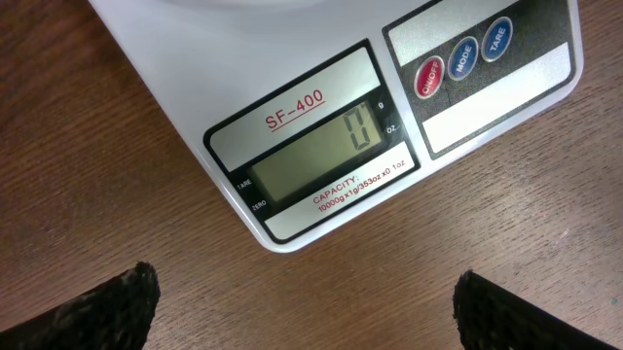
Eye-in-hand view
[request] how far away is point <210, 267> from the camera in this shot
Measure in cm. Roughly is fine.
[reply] about 15 cm
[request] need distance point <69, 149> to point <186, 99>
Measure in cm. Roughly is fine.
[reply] about 6 cm
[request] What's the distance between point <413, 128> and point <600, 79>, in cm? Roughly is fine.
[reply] about 10 cm
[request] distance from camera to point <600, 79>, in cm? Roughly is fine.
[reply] about 15 cm
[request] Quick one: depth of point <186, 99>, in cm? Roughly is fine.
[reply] about 11 cm
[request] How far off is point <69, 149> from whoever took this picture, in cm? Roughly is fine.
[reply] about 13 cm
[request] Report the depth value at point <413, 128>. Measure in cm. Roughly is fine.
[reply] about 12 cm
